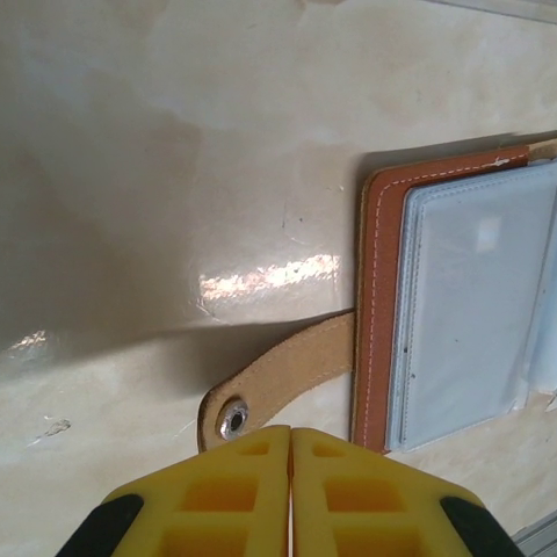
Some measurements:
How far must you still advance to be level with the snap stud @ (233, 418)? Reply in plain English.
0.6 inches forward.
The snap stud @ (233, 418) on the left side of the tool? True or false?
true
